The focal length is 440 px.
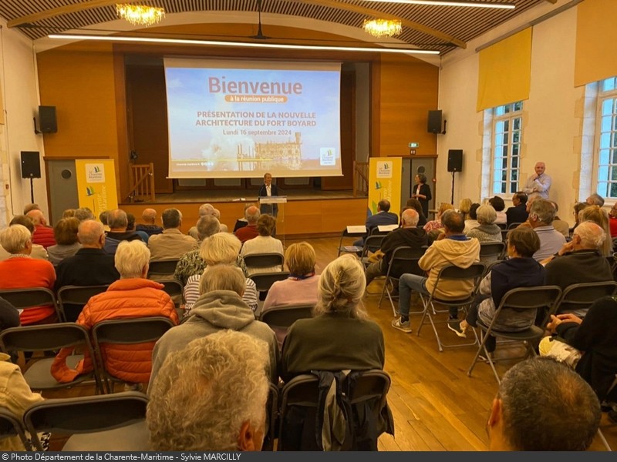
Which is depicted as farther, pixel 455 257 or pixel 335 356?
pixel 455 257

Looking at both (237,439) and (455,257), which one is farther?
(455,257)

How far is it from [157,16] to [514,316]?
689cm

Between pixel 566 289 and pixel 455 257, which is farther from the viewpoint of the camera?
pixel 455 257

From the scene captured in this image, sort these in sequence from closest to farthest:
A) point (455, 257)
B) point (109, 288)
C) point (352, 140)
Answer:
1. point (109, 288)
2. point (455, 257)
3. point (352, 140)

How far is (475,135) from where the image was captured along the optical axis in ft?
33.0

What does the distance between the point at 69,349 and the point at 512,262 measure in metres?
2.93

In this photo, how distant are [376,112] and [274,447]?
32.5ft

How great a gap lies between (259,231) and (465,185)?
7.58 meters

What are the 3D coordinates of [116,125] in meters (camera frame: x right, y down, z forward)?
(-4.43, -2.44, 10.10)

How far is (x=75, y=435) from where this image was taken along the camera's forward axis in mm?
1619

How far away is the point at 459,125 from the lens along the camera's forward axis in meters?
10.7

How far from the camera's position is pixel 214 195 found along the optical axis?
42.3 ft

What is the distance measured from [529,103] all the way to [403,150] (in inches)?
141

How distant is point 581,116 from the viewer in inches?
276

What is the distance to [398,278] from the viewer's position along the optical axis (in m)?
4.77

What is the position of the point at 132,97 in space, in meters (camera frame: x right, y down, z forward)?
(-5.37, -4.08, 13.38)

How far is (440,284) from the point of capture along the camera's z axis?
3920 mm

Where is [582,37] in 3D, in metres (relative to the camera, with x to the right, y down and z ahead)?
(4.28, -3.03, 6.85)

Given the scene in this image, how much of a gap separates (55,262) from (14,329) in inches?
72.5

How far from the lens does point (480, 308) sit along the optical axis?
3.48 metres

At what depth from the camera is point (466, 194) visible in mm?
10531

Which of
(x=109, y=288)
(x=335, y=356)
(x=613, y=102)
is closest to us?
(x=335, y=356)
